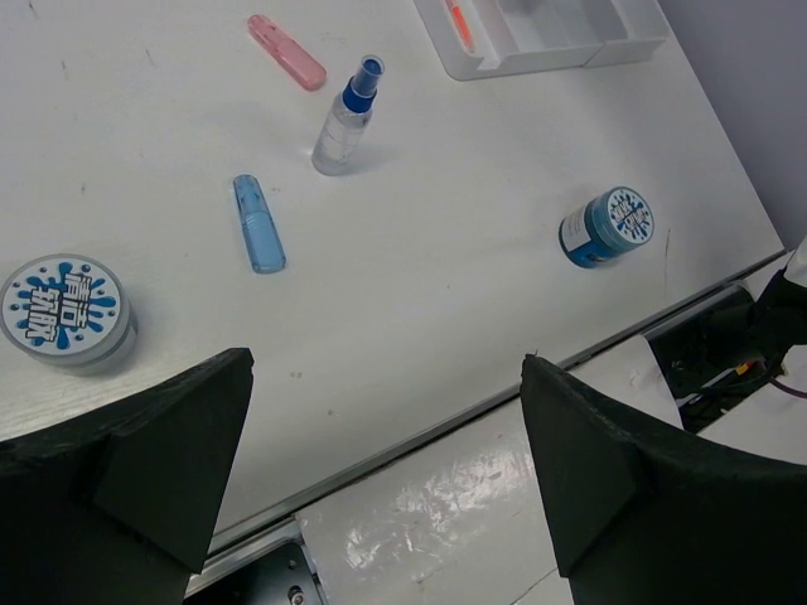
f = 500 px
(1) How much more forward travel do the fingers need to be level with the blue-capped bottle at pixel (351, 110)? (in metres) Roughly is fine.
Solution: Roughly 0.26 metres ahead of the tips.
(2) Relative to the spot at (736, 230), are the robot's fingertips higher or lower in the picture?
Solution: The robot's fingertips are lower in the picture.
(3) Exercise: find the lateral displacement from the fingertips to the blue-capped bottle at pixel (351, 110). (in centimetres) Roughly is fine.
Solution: 4 centimetres to the left to line up with the blue-capped bottle at pixel (351, 110).
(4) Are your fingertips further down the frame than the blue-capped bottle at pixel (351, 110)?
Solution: Yes.
